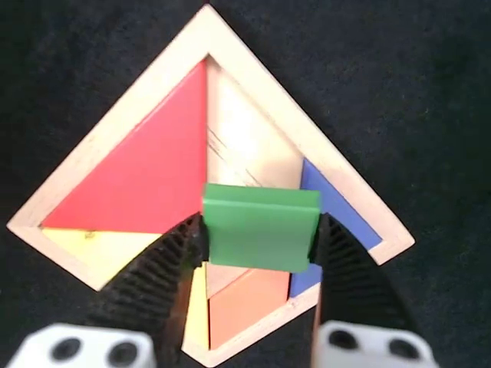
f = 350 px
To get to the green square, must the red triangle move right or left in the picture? right
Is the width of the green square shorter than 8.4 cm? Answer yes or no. yes
